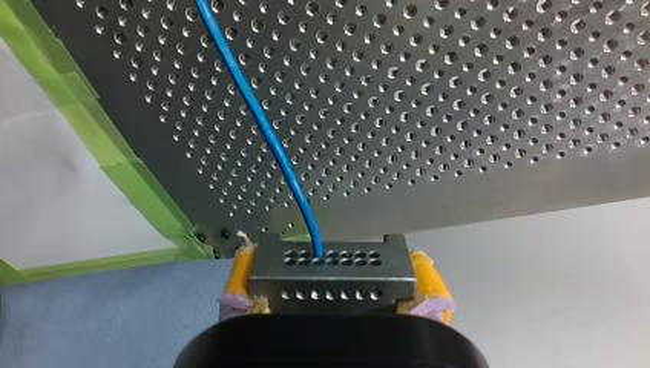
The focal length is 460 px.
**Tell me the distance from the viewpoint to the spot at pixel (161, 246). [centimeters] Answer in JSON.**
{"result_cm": 52.4}

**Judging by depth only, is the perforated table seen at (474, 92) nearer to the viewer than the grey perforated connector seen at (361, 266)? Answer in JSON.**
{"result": false}

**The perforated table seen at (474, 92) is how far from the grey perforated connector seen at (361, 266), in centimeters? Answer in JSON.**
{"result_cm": 26.3}

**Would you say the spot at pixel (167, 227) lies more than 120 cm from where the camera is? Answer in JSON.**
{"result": false}

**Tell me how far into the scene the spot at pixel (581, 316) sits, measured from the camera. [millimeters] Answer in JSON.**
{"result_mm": 631}

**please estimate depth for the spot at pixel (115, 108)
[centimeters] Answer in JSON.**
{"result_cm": 37.8}

